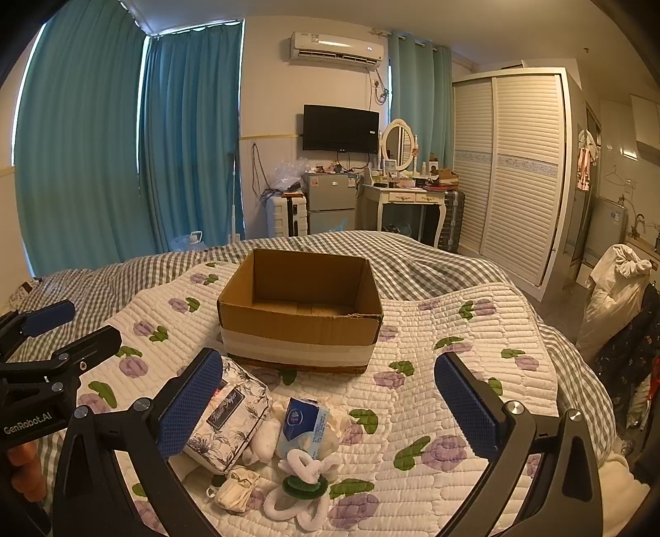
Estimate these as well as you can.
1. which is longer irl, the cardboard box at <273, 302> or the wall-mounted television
the wall-mounted television
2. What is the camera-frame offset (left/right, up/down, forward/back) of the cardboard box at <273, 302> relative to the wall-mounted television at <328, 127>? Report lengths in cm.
left: 10.5 centimeters, down: 136.1 centimeters, back: 147.1 centimeters
